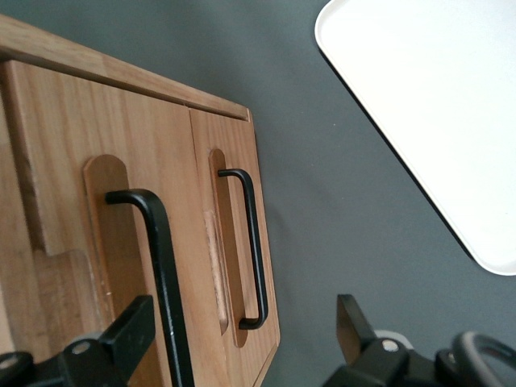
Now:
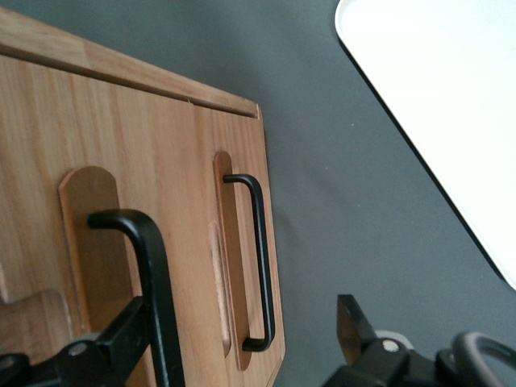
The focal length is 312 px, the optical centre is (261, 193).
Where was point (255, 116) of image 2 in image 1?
[245, 119]
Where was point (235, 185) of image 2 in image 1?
[229, 179]
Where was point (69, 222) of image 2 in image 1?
[91, 198]
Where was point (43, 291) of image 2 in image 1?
[73, 251]
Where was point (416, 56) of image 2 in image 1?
[388, 62]
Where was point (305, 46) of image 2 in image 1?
[289, 55]
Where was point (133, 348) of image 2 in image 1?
on the gripper
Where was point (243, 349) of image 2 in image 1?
[240, 328]
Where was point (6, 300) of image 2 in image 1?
[48, 253]
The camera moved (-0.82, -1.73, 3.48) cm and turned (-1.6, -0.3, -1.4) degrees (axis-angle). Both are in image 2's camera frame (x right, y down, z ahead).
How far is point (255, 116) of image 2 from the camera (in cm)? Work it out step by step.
Match in image 1: (245, 119)
Lens distortion: small
Without the rotation = (245, 119) rotated by (1.6, 0.3, 1.4) degrees = (248, 109)
Shift in x = 248 − 255 = -7 px, too small to triangulate
Depth ≈ 37.6 cm
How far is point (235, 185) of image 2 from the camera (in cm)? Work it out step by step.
Match in image 1: (229, 179)
Lens distortion: small
Without the rotation = (229, 179) rotated by (1.6, 0.3, 1.4) degrees = (231, 170)
Shift in y = 170 − 185 = -15 px
Pixels from centre = 170 − 193 = -23 px
Depth = (focal length × move down − pixels from centre × move ahead) / shift = (312 × (-1.73) − (-23) × 3.48) / (-15) = (-539.76 − (-80.04)) / (-15) = -459.72 / (-15) = 30.6 cm
